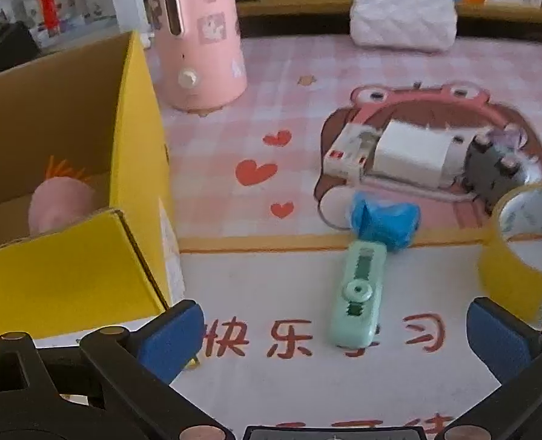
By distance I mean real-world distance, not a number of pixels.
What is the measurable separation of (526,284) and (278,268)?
0.146m

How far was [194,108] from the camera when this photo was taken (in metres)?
0.428

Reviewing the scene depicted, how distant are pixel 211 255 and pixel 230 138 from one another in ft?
0.443

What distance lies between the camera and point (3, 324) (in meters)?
0.178

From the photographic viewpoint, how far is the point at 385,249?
0.258 m

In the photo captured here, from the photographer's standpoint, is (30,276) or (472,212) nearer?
(30,276)

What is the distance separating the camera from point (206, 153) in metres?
0.378

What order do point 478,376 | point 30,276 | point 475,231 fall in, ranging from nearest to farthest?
point 30,276 → point 478,376 → point 475,231

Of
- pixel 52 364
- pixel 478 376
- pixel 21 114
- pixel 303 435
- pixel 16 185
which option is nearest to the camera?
pixel 303 435

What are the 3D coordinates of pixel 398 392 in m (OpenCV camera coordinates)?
(0.061, 0.087, 0.208)

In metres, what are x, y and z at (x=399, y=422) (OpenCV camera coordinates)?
(0.059, 0.099, 0.197)

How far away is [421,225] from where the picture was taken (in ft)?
0.944

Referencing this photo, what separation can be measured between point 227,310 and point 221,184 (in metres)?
0.118

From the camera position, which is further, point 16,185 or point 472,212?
point 16,185

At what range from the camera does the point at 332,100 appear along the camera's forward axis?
41.9cm

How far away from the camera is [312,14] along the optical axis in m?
0.561

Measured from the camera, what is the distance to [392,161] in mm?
309

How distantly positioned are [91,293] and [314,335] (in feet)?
0.396

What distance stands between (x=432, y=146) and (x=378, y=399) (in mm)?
183

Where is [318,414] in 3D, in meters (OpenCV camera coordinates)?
(0.021, 0.096, 0.207)

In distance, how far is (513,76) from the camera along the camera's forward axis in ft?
1.395

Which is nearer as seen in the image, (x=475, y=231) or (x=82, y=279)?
(x=82, y=279)

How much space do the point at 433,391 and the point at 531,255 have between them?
0.117 m
